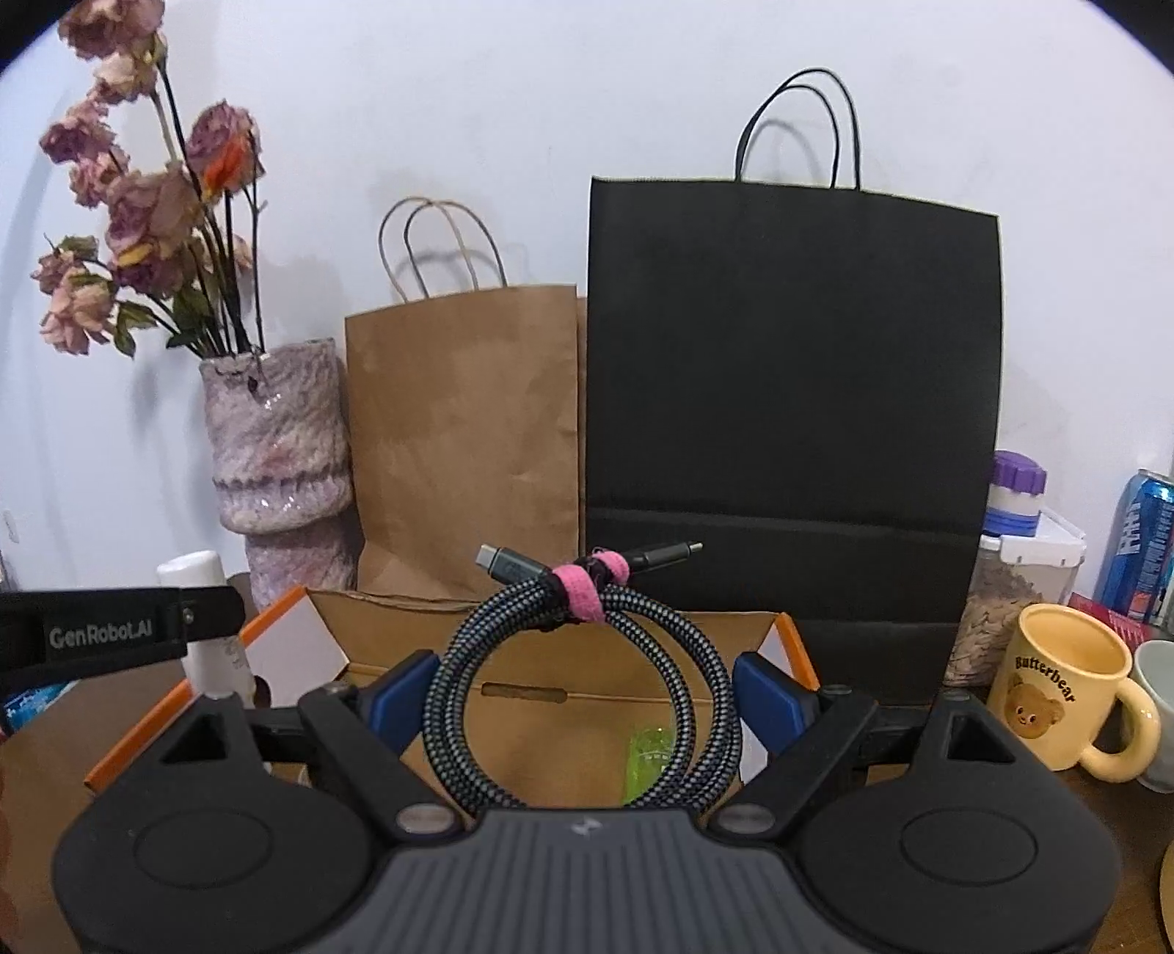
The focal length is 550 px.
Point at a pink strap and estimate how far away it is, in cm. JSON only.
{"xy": [585, 604], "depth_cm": 15.3}
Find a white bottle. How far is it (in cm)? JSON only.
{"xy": [218, 671], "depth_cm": 16.5}
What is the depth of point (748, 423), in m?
0.29
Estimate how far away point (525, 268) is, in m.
0.39
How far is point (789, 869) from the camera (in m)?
0.05
